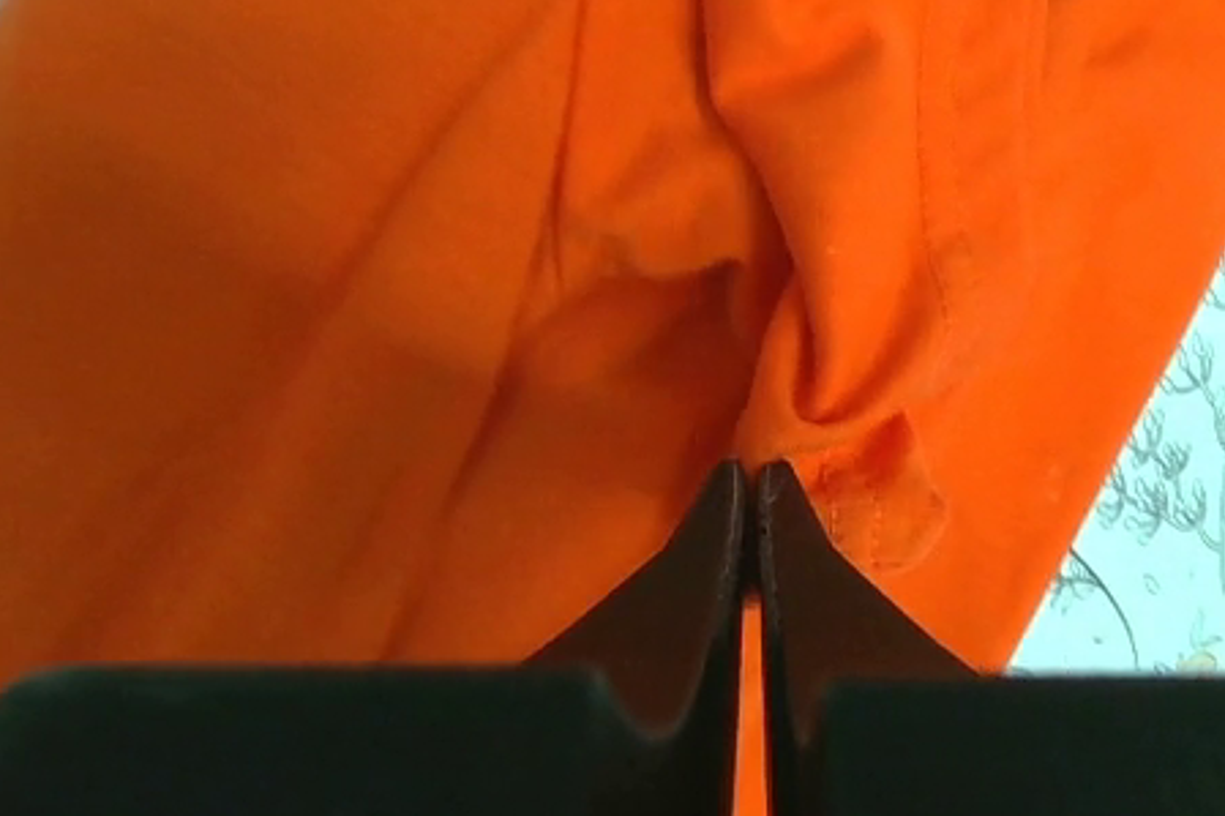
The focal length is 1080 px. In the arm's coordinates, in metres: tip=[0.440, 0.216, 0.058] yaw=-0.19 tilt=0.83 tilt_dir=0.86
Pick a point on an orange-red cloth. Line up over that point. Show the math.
Orange-red cloth: at (508, 102)
Where the gripper would land: (660, 430)
Error right in the image ≈ -0.023 m
Error up in the image ≈ 0.053 m
Image right, in the arm's axes = (cos(yaw), sin(yaw)) = (cos(-0.19), sin(-0.19)) = (0.982, -0.189)
Image up, in the arm's axes = (-sin(yaw), cos(yaw)) = (0.189, 0.982)
Move = error right · image right + error up · image up = -0.023 · (0.982, -0.189) + 0.053 · (0.189, 0.982) = (-0.013, 0.056) m
Target = tip + move = (0.440, 0.216) + (-0.013, 0.056) = (0.427, 0.272) m
Length of the move = √((-0.013)² + 0.056²) = 0.057 m
Lined up already (within 0.02 m)? 0.057 ≥ 0.02, so no
